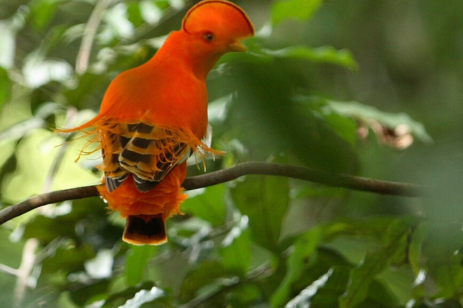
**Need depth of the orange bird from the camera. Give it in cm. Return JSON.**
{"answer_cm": 78.5}

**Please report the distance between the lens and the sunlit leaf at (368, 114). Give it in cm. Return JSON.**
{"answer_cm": 101.6}

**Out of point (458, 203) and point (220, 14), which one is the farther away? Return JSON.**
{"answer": "point (220, 14)"}

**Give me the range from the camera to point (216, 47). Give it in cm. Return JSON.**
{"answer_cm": 82.2}

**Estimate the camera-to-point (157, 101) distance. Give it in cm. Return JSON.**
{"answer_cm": 78.1}

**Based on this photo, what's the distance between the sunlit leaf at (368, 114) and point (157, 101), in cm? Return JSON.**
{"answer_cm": 32.2}

